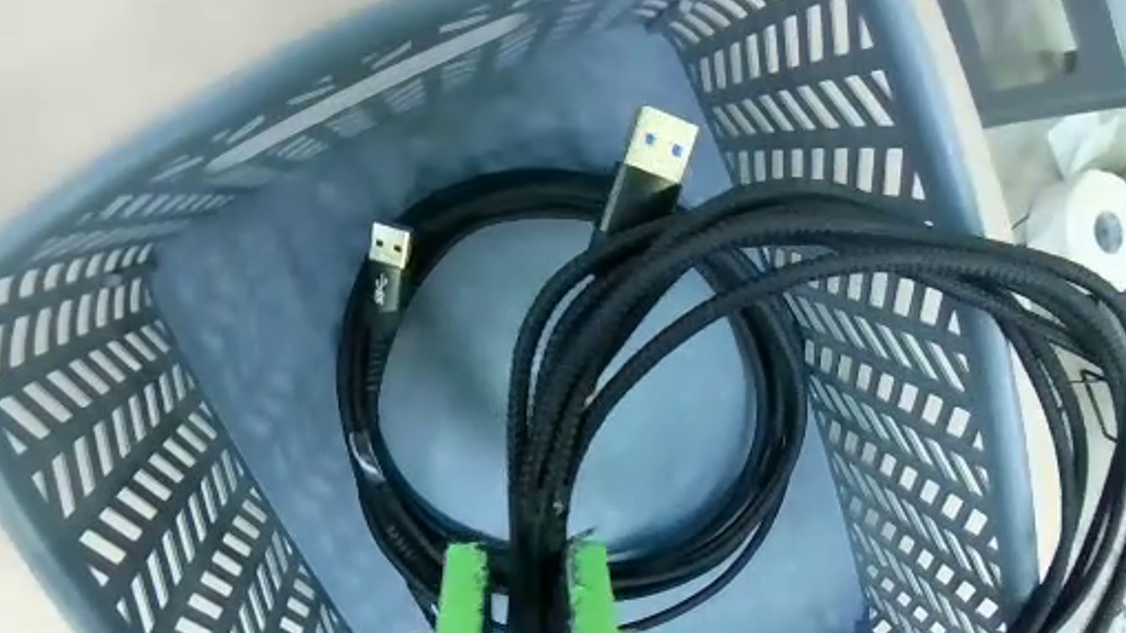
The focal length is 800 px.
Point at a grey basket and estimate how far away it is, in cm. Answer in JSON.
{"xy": [102, 454], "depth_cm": 19.1}
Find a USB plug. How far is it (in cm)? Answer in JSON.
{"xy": [642, 198], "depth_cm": 14.6}
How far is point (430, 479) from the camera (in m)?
0.29
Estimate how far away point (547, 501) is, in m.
0.14
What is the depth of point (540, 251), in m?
0.27
